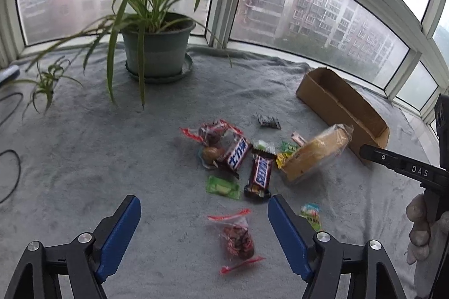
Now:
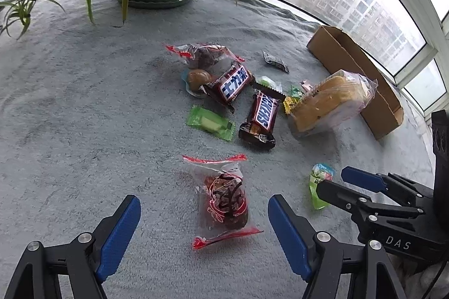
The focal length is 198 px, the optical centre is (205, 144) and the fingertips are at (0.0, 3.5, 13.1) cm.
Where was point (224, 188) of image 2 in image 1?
[237, 235]
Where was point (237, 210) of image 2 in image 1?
[246, 247]
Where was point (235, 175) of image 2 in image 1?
[243, 226]
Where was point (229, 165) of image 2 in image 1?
[239, 219]
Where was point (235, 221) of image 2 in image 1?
[246, 254]
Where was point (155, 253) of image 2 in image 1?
[196, 279]
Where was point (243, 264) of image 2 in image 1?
[255, 281]
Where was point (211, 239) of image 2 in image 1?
[231, 266]
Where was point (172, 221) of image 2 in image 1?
[205, 258]
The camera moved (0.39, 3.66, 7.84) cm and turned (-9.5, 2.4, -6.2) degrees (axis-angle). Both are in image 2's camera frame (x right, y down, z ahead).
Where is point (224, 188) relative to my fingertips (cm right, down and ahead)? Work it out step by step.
Match in image 1: (237, 235)
Lens distortion: too large to triangulate
Depth by eye: about 13.3 cm
Right of the camera = (x - centre x) * depth / focal length = (224 - 205) * 13.3 / 198 = 1.3 cm
Down from the camera = (y - centre y) * depth / focal length = (188 - 144) * 13.3 / 198 = 3.0 cm
From the fingertips = (right, down, depth) - fingertips = (1.3, 3.0, 13.3) - (0.0, 3.5, 13.1) = (1.3, -0.5, 0.2) cm
Between the fingers? yes
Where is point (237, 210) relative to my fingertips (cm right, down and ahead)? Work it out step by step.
Match in image 1: (246, 247)
Lens distortion: too large to triangulate
Depth by eye: about 12.8 cm
Right of the camera: about 2.2 cm
Down from the camera: about 4.5 cm
From the fingertips = (right, down, depth) - fingertips = (2.2, 4.5, 12.8) - (0.0, 3.5, 13.1) = (2.2, 1.0, -0.3) cm
Between the fingers? maybe
